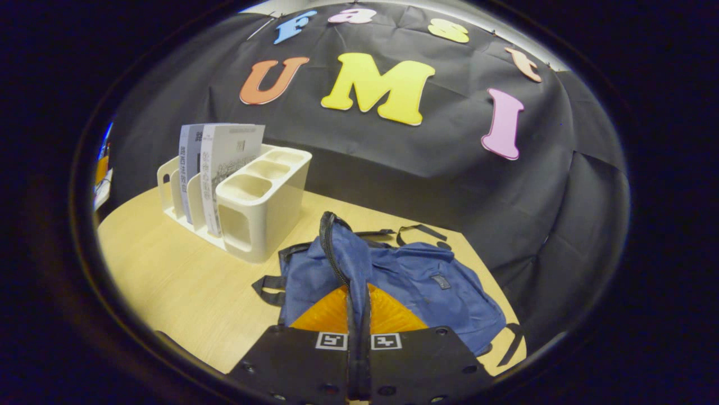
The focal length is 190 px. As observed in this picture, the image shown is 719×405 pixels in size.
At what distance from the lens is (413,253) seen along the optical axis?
1.240 ft

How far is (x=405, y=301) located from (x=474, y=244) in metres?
0.56

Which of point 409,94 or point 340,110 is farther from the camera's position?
point 340,110

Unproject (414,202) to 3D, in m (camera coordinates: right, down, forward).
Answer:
(0.215, -0.067, 0.630)

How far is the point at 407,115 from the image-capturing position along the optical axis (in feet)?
1.61

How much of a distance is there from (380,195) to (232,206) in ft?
1.61

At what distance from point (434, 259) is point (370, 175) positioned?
1.225ft

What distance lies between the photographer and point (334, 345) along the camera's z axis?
0.200ft

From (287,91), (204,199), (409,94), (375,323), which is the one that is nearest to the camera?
(375,323)

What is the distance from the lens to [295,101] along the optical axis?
0.54 m

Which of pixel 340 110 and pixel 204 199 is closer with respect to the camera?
pixel 204 199

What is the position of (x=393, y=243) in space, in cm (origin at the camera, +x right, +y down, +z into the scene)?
(10.9, 7.7, 50.4)

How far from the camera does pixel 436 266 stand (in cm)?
35.7

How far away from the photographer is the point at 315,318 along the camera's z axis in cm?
9.0

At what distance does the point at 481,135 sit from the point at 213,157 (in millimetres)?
717

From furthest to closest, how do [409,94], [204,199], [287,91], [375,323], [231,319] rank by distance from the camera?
1. [287,91]
2. [409,94]
3. [204,199]
4. [231,319]
5. [375,323]

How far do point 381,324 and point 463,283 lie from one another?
328 mm

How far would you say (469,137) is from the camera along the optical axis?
0.45m

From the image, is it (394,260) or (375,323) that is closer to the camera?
(375,323)

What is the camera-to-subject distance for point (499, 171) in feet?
1.55

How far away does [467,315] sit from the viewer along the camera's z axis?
0.761 feet

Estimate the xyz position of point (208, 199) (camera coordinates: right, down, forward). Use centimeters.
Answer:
(-30.5, -4.5, 29.2)

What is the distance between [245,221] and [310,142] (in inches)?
17.36
